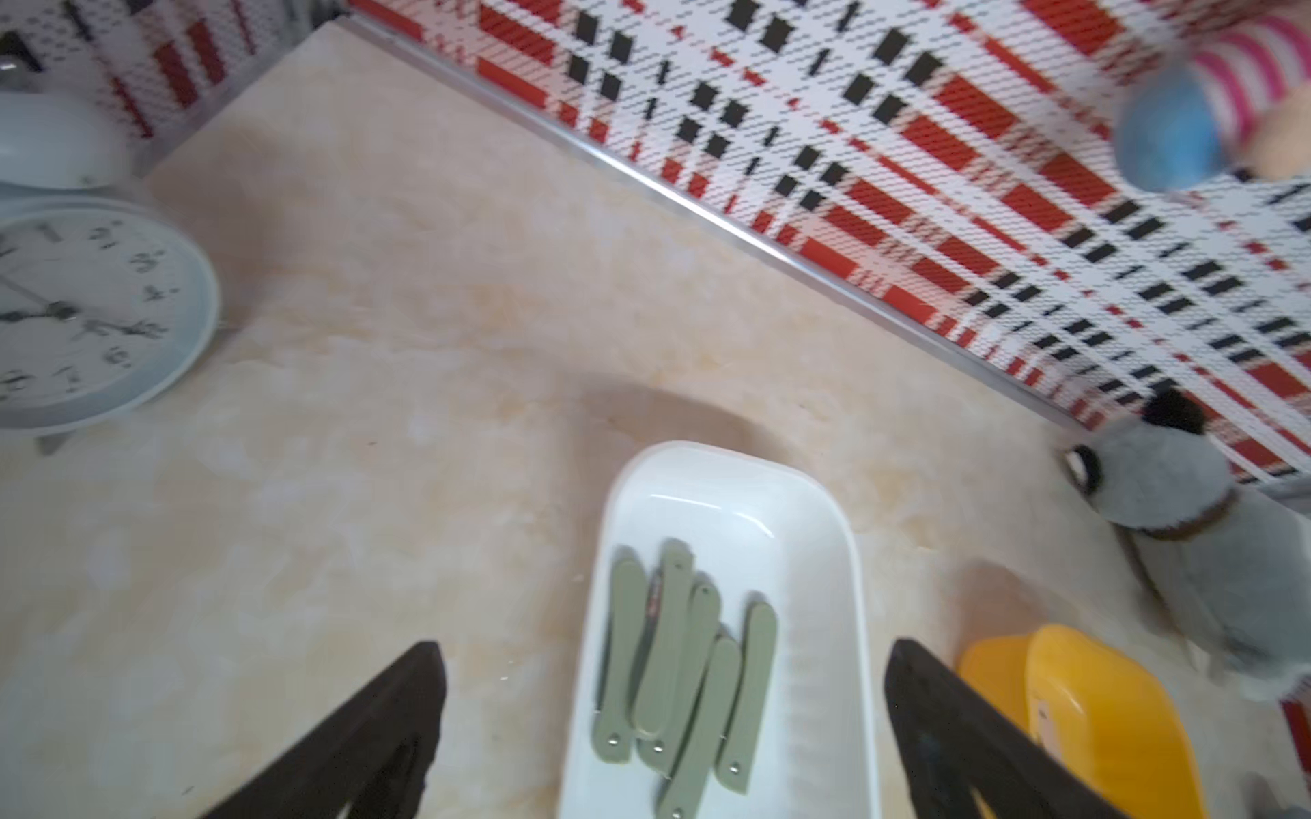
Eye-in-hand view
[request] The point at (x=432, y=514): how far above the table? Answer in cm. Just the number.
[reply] 0.0
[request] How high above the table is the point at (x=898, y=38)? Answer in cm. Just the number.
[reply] 17.3
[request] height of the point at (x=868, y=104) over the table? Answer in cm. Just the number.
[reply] 12.8
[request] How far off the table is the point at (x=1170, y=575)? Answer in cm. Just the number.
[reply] 3.7
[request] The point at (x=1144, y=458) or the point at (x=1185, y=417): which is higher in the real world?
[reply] point at (x=1185, y=417)
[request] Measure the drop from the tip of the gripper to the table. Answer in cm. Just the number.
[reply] 19.5
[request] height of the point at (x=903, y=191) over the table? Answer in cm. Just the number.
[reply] 8.7
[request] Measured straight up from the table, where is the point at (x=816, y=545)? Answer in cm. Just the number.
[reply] 4.1
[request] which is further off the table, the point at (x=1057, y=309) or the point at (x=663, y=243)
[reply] point at (x=1057, y=309)
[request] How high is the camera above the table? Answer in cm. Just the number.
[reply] 29.5
